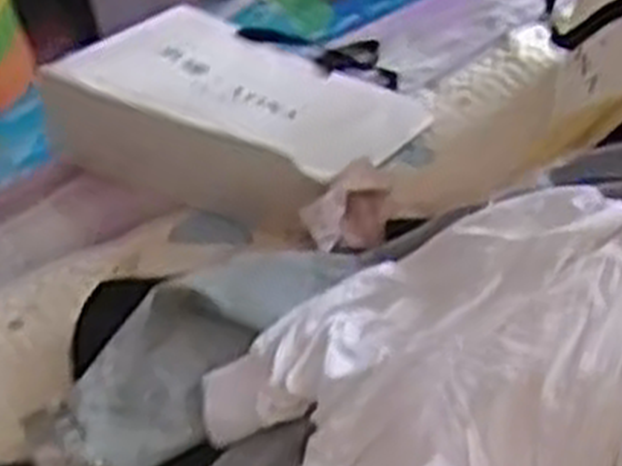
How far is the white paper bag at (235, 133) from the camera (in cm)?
134.5
